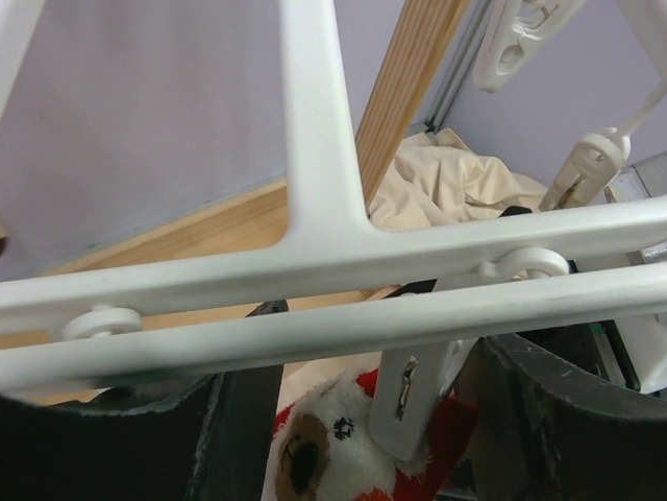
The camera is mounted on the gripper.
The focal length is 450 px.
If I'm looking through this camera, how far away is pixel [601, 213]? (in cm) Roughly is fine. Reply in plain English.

Pixel [601, 213] is at a depth of 8 centimetres.

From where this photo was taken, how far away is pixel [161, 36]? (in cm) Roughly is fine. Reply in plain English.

From where the picture was taken, pixel [161, 36] is about 47 centimetres away.

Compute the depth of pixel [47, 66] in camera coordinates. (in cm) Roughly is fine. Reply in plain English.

Pixel [47, 66] appears at a camera distance of 43 centimetres.

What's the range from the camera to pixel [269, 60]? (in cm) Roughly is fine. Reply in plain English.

Along the camera's viewing axis, pixel [269, 60] is 58 centimetres out.

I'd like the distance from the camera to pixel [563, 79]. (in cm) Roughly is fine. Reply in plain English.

From the lens, pixel [563, 79] is about 69 centimetres away.

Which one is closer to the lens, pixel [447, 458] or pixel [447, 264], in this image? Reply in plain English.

Of the two, pixel [447, 458] and pixel [447, 264], the one nearest the camera is pixel [447, 264].

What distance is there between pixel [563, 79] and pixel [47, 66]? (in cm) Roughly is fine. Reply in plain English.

The real-world distance between pixel [563, 79] and pixel [47, 66] is approximately 68 centimetres.

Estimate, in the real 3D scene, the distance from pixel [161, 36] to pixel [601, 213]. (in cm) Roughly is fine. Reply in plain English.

The estimated distance from pixel [601, 213] to pixel [161, 36] is 50 centimetres.

